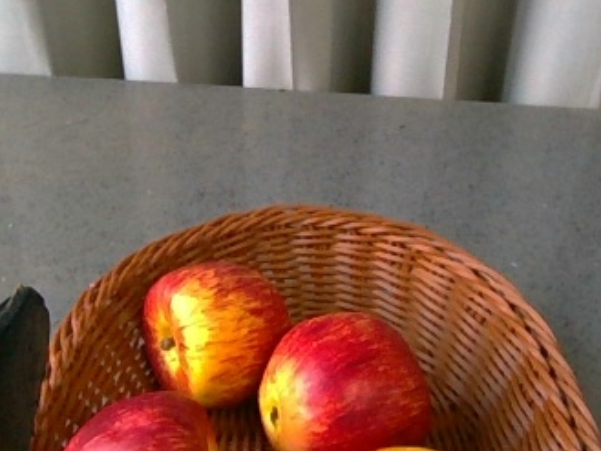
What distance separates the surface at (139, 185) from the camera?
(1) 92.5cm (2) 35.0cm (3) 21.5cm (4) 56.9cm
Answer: 4
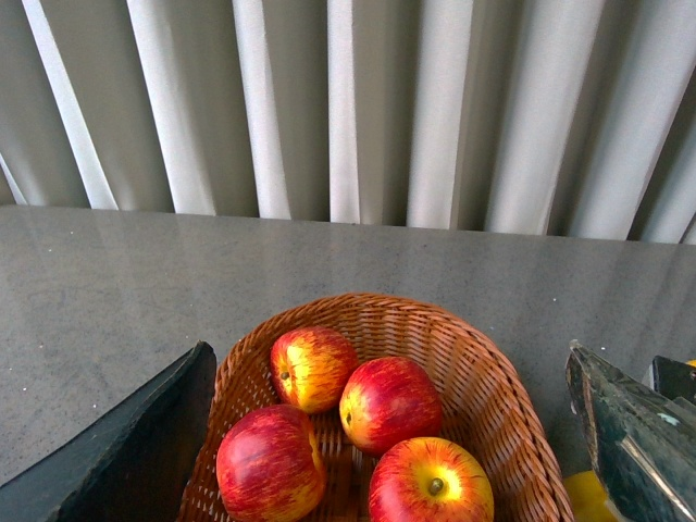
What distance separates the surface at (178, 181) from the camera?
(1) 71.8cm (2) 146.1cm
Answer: 1
